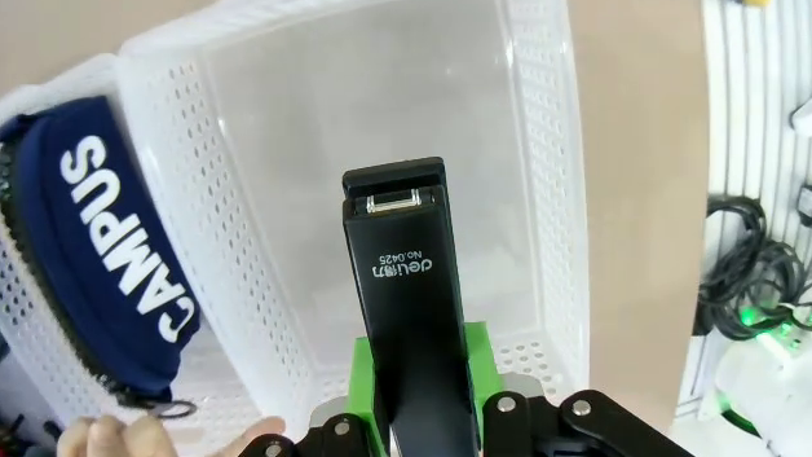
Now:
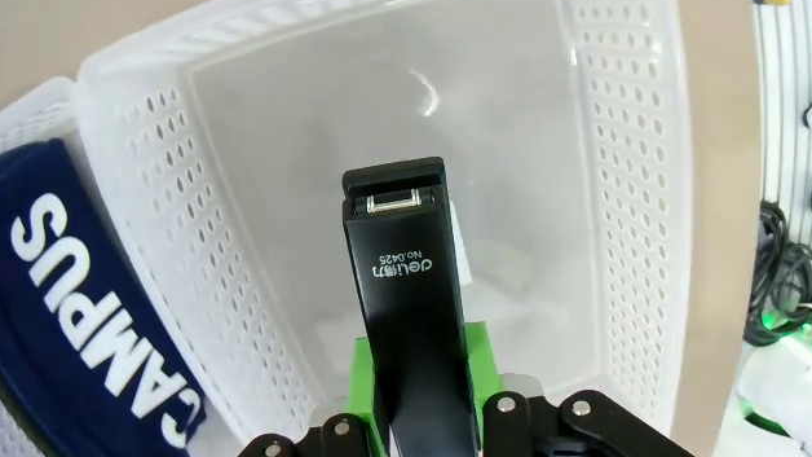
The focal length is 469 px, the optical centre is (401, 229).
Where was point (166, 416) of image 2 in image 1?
[164, 315]
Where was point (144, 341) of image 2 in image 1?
[155, 254]
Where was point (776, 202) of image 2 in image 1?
[757, 199]
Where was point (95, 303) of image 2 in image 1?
[119, 221]
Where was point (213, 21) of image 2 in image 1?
[213, 19]
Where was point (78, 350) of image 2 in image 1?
[101, 255]
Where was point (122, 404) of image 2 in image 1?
[130, 302]
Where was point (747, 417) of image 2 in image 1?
[724, 413]
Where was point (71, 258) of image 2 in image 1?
[105, 185]
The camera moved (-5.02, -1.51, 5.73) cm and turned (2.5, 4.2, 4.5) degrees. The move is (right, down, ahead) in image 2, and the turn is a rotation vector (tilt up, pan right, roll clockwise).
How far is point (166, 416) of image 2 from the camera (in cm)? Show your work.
Match in image 1: (164, 315)
Lens distortion: too large to triangulate
Depth by eye ≈ 22.9 cm
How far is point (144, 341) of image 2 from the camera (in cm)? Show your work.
Match in image 1: (155, 254)
Lens distortion: too large to triangulate
Depth by eye ≈ 22.6 cm
